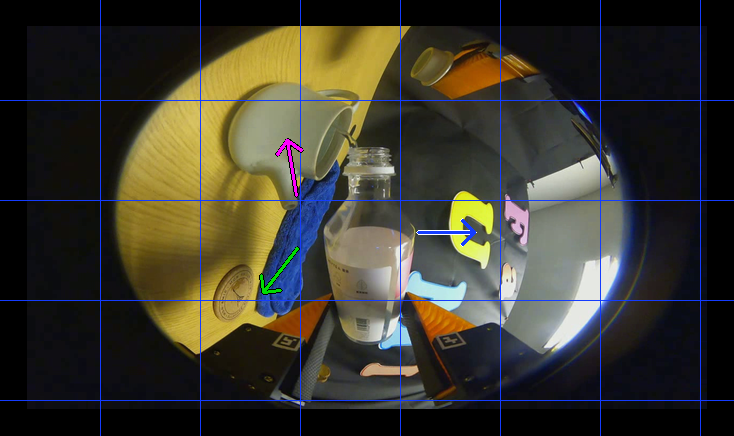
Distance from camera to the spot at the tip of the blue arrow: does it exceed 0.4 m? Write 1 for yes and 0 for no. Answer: 1
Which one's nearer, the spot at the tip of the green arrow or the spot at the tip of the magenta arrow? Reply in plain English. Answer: The nearer one is the spot at the tip of the magenta arrow.
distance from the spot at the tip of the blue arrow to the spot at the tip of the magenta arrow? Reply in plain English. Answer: 0.754 m or so.
